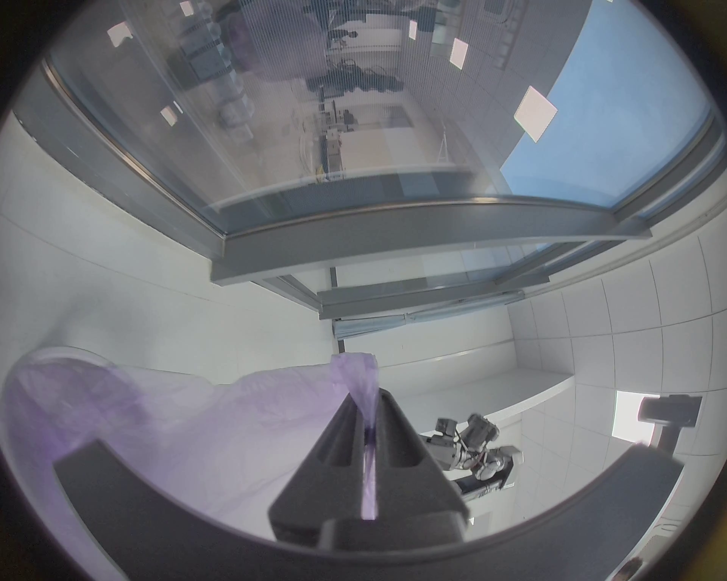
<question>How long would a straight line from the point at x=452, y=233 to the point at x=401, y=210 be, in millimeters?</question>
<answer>Approximately 174 millimeters.</answer>
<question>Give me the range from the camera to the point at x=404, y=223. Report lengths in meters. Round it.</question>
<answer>Maybe 0.57 meters.</answer>
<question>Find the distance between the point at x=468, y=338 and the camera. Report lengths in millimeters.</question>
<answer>The point at x=468, y=338 sits about 2827 millimeters away.</answer>
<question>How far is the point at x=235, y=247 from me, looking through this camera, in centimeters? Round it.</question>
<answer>56 centimeters.</answer>
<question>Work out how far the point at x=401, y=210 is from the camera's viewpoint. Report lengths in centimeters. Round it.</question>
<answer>That's 58 centimeters.</answer>
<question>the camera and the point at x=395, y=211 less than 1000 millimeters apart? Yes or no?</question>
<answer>yes</answer>
